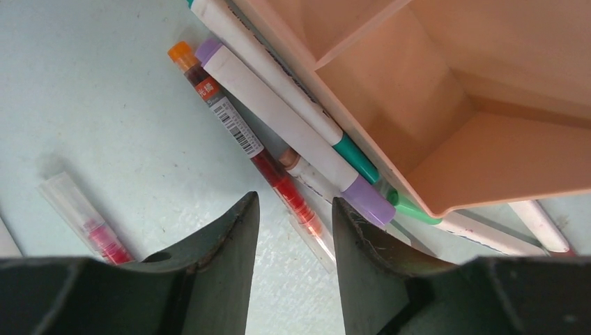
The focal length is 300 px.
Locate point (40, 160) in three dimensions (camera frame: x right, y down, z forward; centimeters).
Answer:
(-12.0, -0.4, 13.8)

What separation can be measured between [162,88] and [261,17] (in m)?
0.066

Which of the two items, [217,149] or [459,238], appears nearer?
[217,149]

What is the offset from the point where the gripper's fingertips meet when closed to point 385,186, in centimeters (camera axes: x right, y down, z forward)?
(5.1, -0.8, 1.6)

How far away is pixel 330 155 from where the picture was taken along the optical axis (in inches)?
5.72

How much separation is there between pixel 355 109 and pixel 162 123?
0.306 feet

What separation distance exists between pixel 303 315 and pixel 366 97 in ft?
0.446

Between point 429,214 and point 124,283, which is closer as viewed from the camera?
point 124,283

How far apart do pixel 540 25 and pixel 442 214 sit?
74mm

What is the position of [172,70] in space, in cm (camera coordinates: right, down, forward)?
(-5.7, -4.5, 13.5)

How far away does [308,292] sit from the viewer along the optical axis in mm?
182

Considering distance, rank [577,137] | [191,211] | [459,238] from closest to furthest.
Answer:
[577,137], [191,211], [459,238]

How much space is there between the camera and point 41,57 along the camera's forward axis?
0.416ft

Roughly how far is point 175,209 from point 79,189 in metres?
0.045

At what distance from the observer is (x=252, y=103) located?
5.34 inches

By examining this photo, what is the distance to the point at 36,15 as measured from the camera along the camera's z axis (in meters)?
0.122

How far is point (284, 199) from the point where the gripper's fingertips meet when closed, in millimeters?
7

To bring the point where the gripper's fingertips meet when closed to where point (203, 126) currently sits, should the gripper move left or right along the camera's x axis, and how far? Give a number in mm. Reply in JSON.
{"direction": "left", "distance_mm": 44}

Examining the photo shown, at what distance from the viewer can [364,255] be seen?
7.8 cm

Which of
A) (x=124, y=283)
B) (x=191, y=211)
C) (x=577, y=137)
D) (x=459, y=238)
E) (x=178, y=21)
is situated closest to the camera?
(x=124, y=283)

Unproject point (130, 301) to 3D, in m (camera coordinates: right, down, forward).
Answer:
(-0.023, 0.019, 0.041)

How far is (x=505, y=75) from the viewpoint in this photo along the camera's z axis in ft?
0.395

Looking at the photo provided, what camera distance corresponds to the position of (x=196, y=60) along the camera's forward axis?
130 mm

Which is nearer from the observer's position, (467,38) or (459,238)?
(467,38)

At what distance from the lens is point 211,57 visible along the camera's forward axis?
4.86 inches

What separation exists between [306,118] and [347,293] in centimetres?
7.8

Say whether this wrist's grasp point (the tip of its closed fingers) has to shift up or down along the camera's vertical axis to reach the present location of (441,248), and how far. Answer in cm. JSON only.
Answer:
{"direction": "down", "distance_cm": 3.2}
